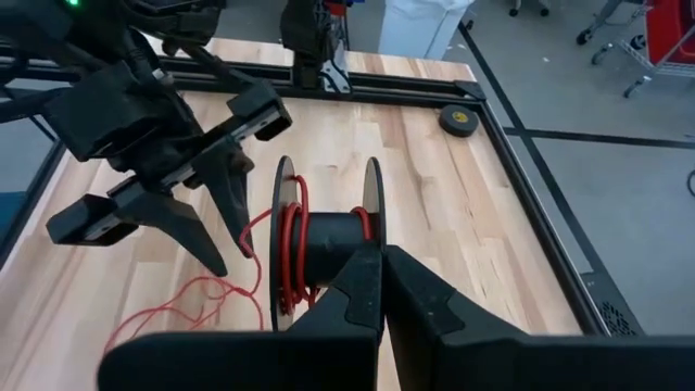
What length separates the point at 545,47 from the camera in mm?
2790

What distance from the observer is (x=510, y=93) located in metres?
2.28

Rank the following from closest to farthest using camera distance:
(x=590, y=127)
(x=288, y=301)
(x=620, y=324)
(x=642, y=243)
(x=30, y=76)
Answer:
(x=288, y=301), (x=30, y=76), (x=620, y=324), (x=642, y=243), (x=590, y=127)

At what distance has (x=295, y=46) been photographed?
0.59m

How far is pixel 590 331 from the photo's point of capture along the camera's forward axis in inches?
18.55

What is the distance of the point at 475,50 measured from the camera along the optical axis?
101.11 inches

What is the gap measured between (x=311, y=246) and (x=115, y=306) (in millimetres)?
388

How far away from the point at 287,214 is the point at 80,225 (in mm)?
189

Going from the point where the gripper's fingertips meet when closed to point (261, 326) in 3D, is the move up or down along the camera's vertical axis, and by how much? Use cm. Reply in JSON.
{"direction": "down", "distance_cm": 13.3}

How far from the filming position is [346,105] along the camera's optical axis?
0.69 meters

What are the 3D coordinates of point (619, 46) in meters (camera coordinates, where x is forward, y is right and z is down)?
(2.708, 2.102, -1.174)

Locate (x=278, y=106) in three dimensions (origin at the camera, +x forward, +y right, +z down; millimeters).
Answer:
(248, -50, -63)

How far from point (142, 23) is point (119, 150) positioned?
0.09 m

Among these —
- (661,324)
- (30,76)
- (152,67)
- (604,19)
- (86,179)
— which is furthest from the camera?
(604,19)

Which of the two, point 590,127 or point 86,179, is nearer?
point 86,179

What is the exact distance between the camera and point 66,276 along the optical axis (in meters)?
0.41

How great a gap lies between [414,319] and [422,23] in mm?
1828

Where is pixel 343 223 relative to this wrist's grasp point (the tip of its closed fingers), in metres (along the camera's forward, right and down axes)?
(0.019, -0.013, -0.009)

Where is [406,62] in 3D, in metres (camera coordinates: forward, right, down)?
(0.820, 0.134, -0.315)

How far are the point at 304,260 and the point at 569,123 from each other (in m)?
2.54

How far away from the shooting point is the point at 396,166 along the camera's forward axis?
61.2cm

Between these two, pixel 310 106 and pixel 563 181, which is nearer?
pixel 310 106

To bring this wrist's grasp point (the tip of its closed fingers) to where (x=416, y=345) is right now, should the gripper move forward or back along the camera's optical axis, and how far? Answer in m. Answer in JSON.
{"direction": "back", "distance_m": 0.038}

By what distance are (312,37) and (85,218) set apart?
0.46m

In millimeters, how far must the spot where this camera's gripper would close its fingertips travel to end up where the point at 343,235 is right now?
21

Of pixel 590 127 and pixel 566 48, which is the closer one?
pixel 590 127

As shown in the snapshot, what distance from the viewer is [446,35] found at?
1794 mm
